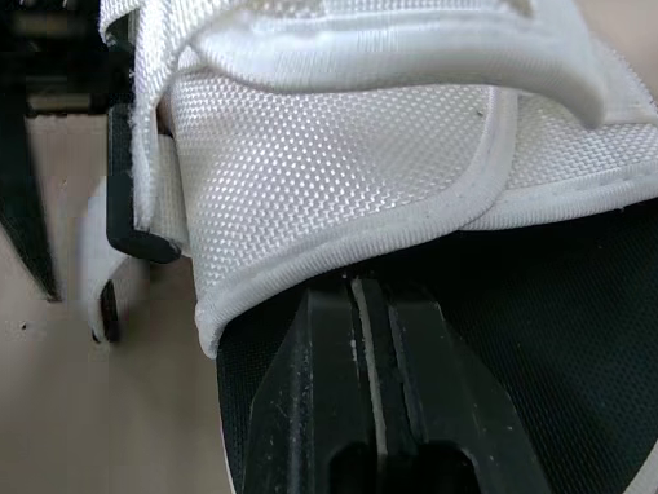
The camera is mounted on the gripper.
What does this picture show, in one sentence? A black gripper is up against what looks like a sandal with white woven straps and a black footbed, above a beige surface.
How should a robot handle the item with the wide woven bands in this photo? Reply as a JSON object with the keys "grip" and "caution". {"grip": "hold it firmly by the black base", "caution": "avoid snagging the loose straps"}
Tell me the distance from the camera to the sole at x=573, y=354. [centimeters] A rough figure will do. 9 centimetres
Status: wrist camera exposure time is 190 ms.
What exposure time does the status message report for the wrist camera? The reported exposure time is 190 ms.
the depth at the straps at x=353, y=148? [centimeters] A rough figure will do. 9 centimetres
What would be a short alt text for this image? Close-up of white straps over a black surface
